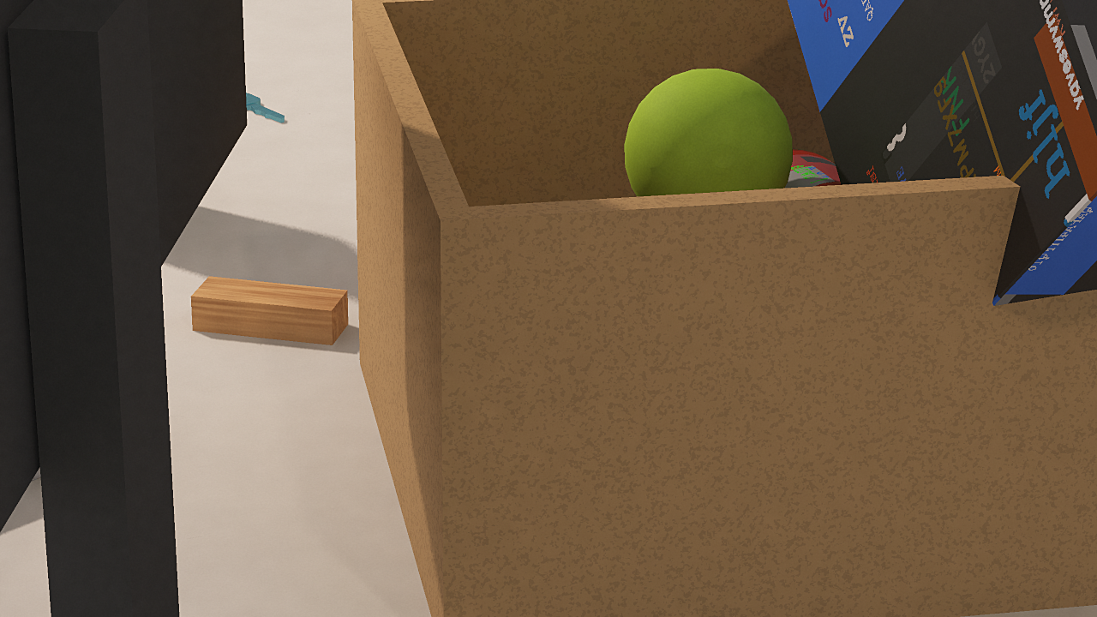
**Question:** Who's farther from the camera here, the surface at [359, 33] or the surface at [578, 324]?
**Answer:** The surface at [359, 33].

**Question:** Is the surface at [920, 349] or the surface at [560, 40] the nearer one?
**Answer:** The surface at [920, 349].

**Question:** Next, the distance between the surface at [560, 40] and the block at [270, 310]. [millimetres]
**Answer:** 189 mm.

